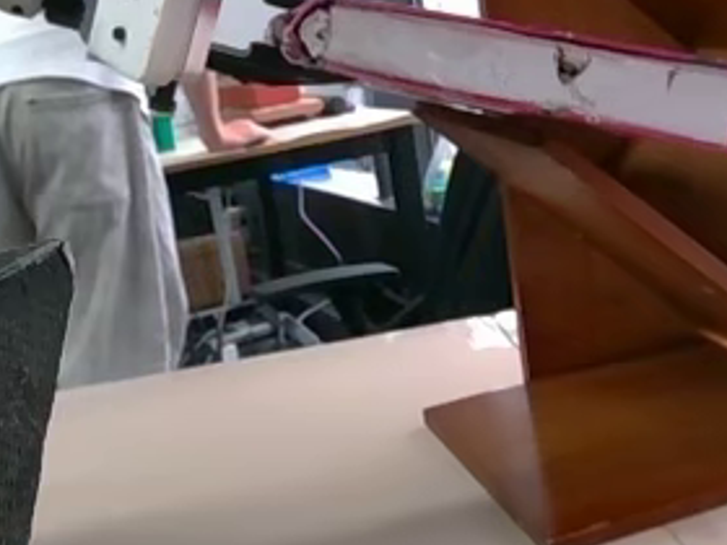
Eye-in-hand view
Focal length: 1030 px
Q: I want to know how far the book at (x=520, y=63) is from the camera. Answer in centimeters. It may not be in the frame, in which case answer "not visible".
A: 39.1 centimeters
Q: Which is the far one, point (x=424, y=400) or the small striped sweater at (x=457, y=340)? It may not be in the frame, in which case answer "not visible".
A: not visible
